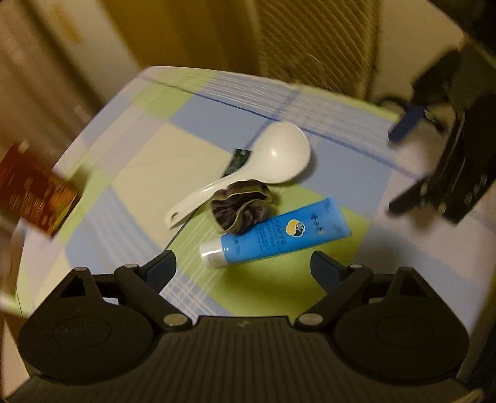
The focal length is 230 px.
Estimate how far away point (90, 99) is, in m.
1.084
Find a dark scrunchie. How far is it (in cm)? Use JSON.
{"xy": [242, 207], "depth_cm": 19.9}
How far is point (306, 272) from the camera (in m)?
0.194
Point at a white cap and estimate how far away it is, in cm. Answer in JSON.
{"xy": [212, 253], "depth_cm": 20.1}
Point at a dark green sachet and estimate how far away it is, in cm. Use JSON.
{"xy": [236, 159], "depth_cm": 27.6}
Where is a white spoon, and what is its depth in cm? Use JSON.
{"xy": [279, 154], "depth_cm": 23.8}
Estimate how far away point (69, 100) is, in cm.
97.6
